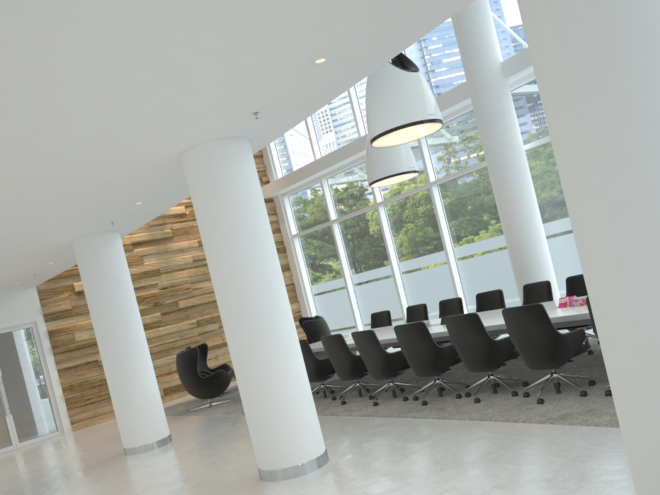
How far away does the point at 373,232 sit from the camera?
47.5 feet

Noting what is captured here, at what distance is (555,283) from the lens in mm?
10588

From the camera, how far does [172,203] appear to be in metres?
8.00

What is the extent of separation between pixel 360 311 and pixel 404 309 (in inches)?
60.4

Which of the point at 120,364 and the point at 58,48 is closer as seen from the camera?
the point at 58,48

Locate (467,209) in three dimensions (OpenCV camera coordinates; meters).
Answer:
(2.69, -0.73, 12.46)

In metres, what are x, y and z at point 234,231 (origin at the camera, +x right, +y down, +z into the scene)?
(-0.85, -0.14, 5.62)

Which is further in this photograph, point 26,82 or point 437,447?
point 437,447

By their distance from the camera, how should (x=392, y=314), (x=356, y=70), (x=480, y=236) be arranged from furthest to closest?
(x=392, y=314) → (x=480, y=236) → (x=356, y=70)

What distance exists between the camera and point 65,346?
12941mm

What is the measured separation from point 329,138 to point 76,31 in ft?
39.7

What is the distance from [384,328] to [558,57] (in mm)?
7938

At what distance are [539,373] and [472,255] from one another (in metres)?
5.39

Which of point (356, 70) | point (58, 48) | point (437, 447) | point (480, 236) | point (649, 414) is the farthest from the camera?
point (480, 236)

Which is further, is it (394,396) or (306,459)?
(394,396)

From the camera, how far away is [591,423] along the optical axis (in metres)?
4.95

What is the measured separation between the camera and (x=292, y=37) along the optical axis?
3957 millimetres

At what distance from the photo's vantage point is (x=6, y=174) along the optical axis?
17.0 ft

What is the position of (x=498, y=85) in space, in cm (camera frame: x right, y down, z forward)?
(279, -268, 1071)

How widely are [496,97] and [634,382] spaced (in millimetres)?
8793

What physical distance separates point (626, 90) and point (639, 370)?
1.11 meters

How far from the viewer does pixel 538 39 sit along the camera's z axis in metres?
2.76

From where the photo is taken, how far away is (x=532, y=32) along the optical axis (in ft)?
9.14
